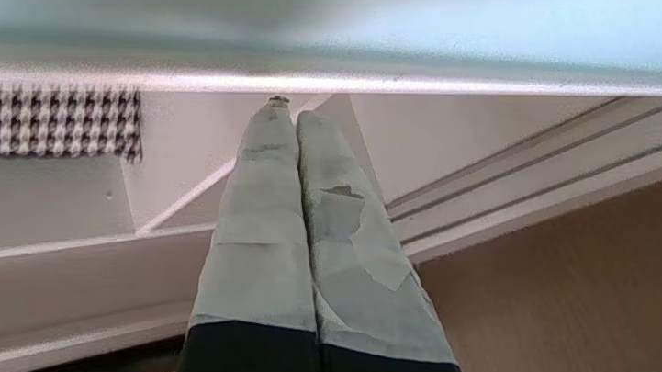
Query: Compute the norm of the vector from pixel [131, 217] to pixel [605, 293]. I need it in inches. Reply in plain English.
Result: As the crow flies, pixel [131, 217] to pixel [605, 293] is 24.6in.
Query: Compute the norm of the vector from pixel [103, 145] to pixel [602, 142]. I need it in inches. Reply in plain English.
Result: As the crow flies, pixel [103, 145] to pixel [602, 142] is 23.1in.
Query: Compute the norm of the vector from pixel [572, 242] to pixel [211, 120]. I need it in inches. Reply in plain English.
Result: As the crow flies, pixel [572, 242] to pixel [211, 120] is 22.0in.
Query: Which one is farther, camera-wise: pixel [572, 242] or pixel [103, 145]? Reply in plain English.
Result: Comparing how far pixel [572, 242] and pixel [103, 145] are from the camera, the farther is pixel [572, 242].
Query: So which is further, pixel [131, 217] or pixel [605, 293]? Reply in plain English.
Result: Comparing pixel [605, 293] and pixel [131, 217], the more distant object is pixel [605, 293].
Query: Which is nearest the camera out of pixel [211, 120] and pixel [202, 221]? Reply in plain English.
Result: Of the two, pixel [211, 120] and pixel [202, 221], the one nearest the camera is pixel [211, 120].
